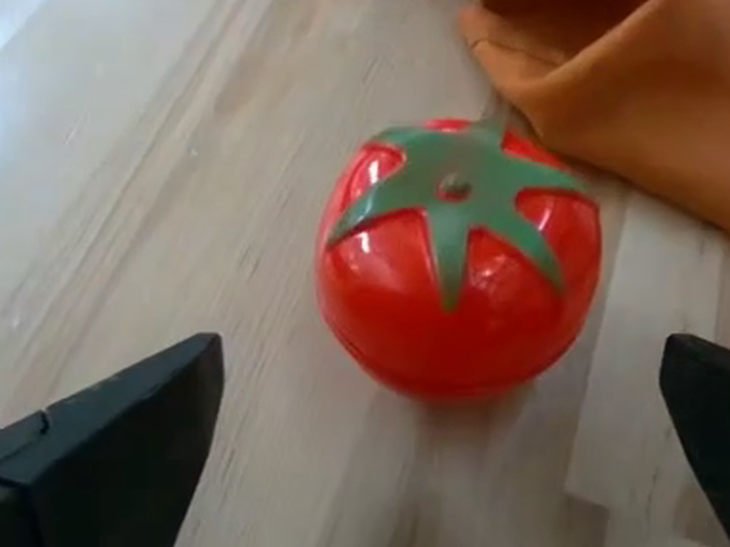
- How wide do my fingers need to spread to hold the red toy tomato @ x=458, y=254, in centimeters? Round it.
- 5 cm
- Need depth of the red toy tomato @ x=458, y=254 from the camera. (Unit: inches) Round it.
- 4 in
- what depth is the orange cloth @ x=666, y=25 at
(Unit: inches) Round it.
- 5 in
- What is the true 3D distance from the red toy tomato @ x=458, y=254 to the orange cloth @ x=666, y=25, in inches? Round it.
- 3 in
